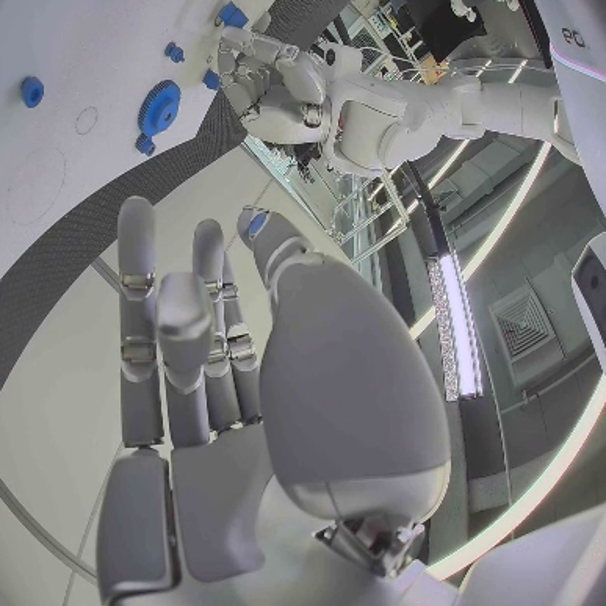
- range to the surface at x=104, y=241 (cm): 25
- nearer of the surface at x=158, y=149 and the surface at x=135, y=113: surface at x=135, y=113
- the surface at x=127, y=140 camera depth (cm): 17
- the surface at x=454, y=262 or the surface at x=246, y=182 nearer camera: surface at x=454, y=262
